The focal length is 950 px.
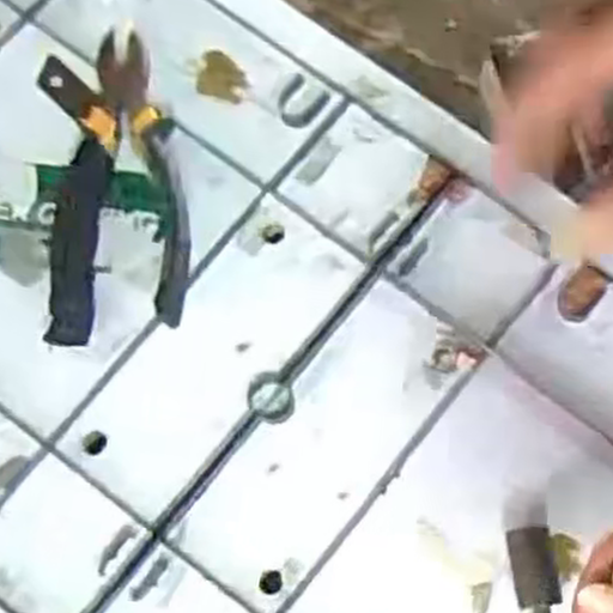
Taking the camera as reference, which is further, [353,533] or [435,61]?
[435,61]

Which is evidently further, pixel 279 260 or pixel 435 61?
pixel 435 61

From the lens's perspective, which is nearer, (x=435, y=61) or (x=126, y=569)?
(x=126, y=569)

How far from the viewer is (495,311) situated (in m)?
0.453

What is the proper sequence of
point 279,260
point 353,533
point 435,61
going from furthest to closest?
1. point 435,61
2. point 279,260
3. point 353,533

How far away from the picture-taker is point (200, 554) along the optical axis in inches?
16.92

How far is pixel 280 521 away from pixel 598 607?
21.6 cm

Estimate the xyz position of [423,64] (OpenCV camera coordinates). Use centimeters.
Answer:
(6.4, -13.0, 52.5)

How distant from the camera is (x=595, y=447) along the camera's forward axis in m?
0.430

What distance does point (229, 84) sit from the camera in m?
0.508

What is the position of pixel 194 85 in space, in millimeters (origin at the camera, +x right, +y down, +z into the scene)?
(-55, -110, 508)

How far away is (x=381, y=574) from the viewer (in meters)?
0.417

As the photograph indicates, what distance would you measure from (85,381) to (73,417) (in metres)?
0.018

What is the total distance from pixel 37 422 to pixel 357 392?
14.9cm

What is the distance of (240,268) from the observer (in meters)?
0.470

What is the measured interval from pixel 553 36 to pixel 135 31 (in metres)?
0.285

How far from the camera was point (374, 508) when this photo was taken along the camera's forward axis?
0.428 metres

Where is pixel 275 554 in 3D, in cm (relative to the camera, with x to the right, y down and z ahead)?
(-1.4, 11.2, 42.6)

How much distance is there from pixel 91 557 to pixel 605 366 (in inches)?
9.94

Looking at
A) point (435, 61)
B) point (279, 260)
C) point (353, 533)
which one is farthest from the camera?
point (435, 61)

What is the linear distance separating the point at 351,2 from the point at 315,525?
0.287 m

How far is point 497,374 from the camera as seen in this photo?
0.443 metres

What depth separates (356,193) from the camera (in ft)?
1.575
